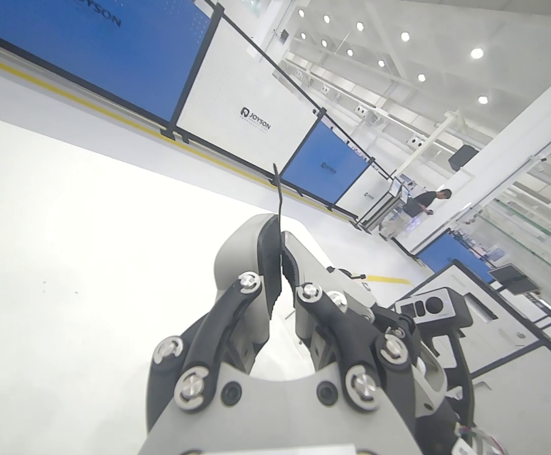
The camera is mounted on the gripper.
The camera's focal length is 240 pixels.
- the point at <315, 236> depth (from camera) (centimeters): 244
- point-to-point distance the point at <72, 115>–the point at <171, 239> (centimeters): 178
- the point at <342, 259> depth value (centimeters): 238
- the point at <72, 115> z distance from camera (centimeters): 151
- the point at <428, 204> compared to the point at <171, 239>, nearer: point at <171, 239>
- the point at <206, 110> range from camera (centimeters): 212
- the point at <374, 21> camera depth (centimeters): 502
